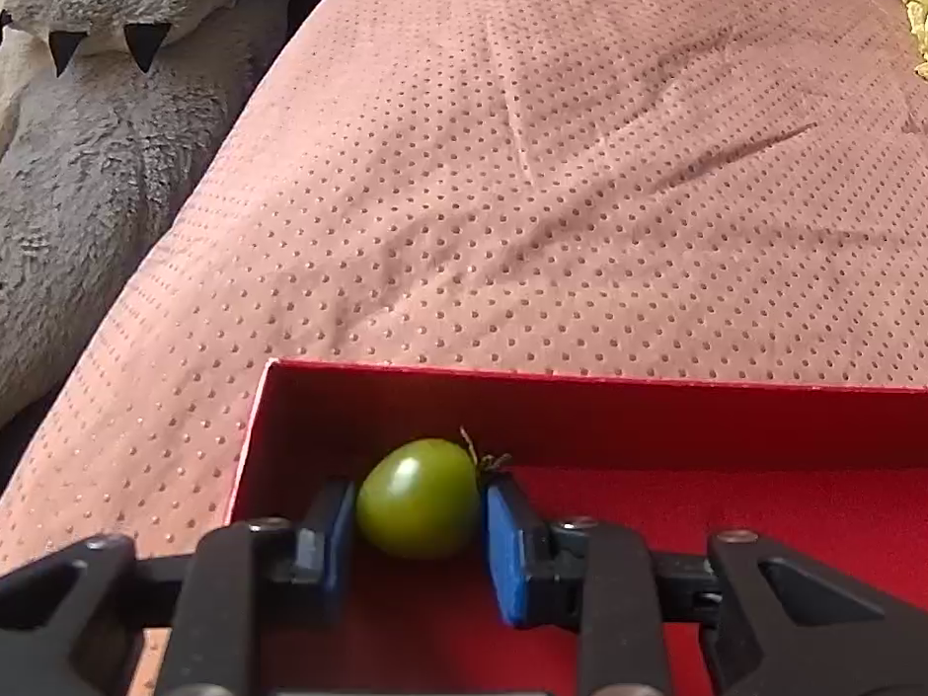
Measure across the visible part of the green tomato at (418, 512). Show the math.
True size ≈ 2.6 cm
Edge pixels: (418, 439), (418, 560)
Size in the image = 560 - 439 = 121 px
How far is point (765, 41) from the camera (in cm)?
34.2
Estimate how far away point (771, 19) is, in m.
0.356
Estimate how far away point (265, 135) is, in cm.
30.2
